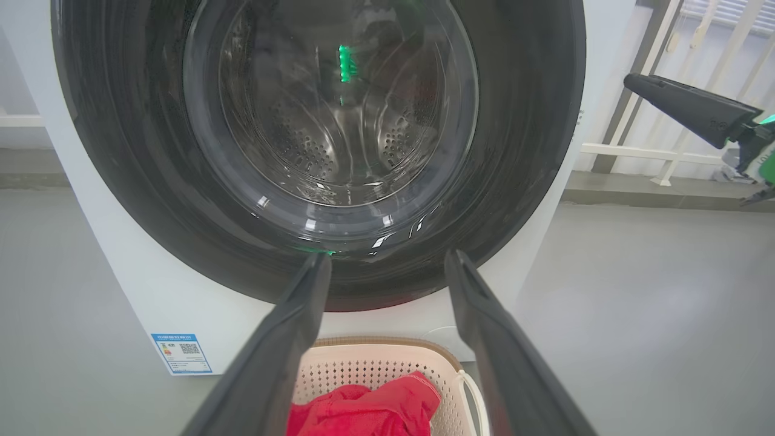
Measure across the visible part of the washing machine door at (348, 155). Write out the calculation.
True size: about 46.5 cm
Endpoints: (88, 155), (564, 155)
Size in the image = 564 - 88 = 476 px
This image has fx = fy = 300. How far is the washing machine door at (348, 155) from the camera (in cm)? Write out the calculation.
Distance from the camera = focal length * true size / size in the image = 300 * 46.5 / 476 = 29.3 cm
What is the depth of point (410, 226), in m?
0.38
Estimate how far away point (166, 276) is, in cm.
37.8
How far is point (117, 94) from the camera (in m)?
0.24
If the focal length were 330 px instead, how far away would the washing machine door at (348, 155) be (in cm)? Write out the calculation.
Distance from the camera = focal length * true size / size in the image = 330 * 46.5 / 476 = 32.2 cm
